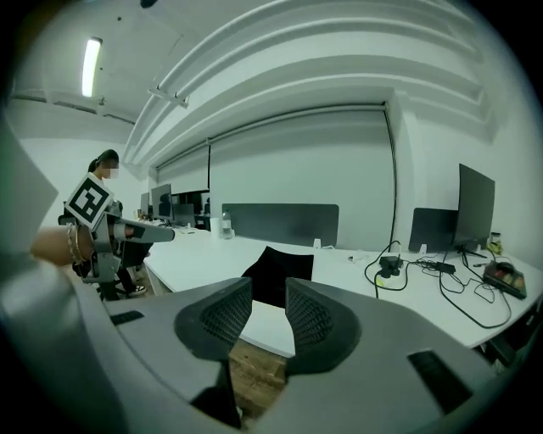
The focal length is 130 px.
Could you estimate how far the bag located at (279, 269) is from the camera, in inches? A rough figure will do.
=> The depth is 18 in.
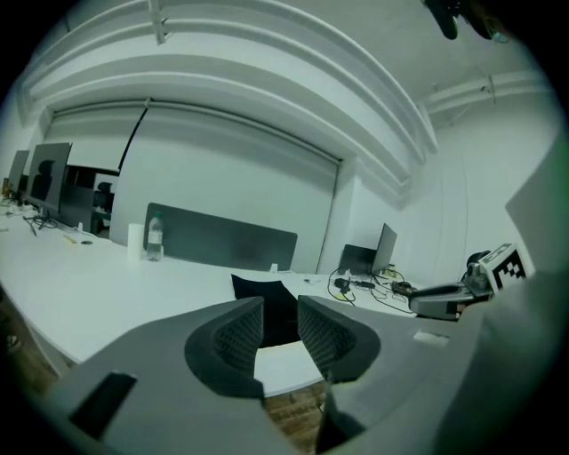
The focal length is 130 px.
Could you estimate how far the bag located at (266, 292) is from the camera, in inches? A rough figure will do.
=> The depth is 19 in.
